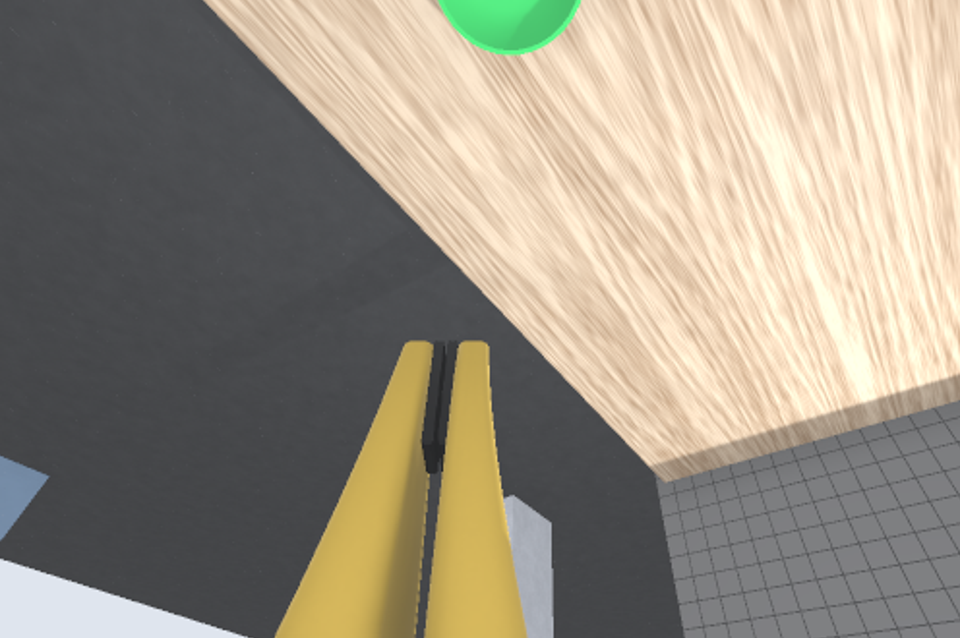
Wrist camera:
Operator check: the surface at (x=827, y=138) left or right of TCP? Use a full sentence.
=> In this image, the surface at (x=827, y=138) sits on the gripper's right.
How far should the end effector advance along its axis to be level with the surface at (x=827, y=138)? Use a full sentence.
=> The surface at (x=827, y=138) lies ahead of the gripper tips, along the gripper axis, by 29.3 centimeters.
What's the approach distance from the fingertips to the surface at (x=500, y=29)? Use a full sentence.
=> For the fingertips to be even with the surface at (x=500, y=29), the arm must advance 29.5 centimeters.
Is my end effector aligned on the surface at (x=500, y=29) inside 3 centimeters? Reply YES or NO.
=> YES
Should the TCP slide left or right to align with the surface at (x=738, y=95)? Use a full sentence.
=> The side of the gripper that the surface at (x=738, y=95) is on is the right.
